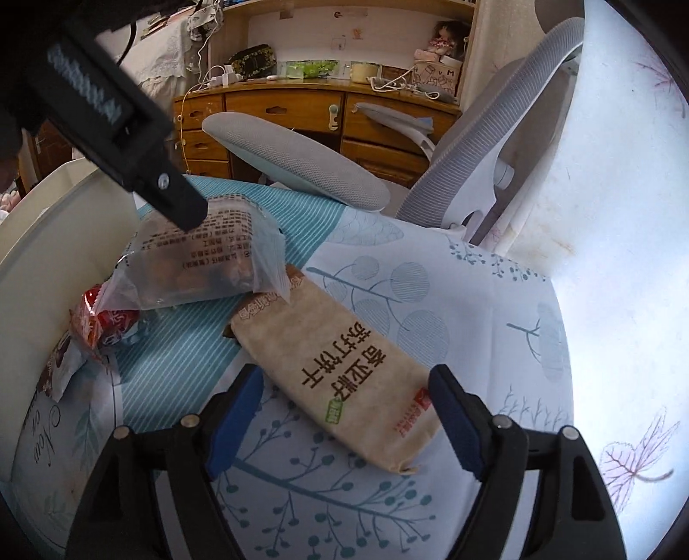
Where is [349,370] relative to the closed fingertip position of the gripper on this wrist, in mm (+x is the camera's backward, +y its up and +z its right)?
(8, 2, 0)

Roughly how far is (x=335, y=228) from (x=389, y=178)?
0.70 m

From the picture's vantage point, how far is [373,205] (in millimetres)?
228

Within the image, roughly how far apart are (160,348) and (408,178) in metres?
0.83

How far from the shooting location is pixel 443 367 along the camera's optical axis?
0.352ft

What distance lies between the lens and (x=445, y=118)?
0.59m

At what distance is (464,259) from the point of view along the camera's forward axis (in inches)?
7.91

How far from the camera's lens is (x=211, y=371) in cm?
12.5

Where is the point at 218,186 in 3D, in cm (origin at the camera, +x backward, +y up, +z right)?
(-25.0, 12.3, -14.2)

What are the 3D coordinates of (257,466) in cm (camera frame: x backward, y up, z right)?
(-9.8, -7.8, -4.1)

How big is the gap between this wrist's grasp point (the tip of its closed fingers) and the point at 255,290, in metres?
0.07

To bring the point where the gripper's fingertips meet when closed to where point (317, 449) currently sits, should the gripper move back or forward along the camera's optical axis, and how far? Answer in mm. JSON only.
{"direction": "back", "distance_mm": 22}

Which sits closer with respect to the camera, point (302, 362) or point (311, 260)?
point (302, 362)

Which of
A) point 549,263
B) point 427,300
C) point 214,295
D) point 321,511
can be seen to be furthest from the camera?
point 549,263

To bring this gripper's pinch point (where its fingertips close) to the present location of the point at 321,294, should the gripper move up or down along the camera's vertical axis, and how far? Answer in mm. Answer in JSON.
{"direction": "up", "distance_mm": 38}

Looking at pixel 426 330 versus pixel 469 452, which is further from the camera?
pixel 426 330

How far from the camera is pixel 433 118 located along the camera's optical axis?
60.1 centimetres

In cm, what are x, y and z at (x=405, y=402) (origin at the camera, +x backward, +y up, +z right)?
(-11.3, -4.9, 2.8)

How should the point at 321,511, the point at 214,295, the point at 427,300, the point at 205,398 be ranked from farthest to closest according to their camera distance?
the point at 427,300 → the point at 214,295 → the point at 205,398 → the point at 321,511

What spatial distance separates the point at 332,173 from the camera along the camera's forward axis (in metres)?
0.23

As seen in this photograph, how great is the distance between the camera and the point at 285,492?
0.09 m

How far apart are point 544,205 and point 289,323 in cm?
23.2

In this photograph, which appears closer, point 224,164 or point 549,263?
point 549,263

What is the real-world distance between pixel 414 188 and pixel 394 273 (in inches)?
6.10

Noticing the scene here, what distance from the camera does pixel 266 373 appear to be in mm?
119

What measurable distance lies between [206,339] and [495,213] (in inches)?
19.56

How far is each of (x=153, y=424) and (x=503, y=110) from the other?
347 mm
